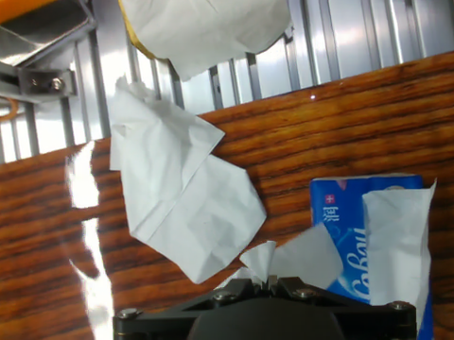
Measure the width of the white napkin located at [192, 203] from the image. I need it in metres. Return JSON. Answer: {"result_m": 0.172}
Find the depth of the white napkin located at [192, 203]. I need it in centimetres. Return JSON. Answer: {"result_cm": 41.2}
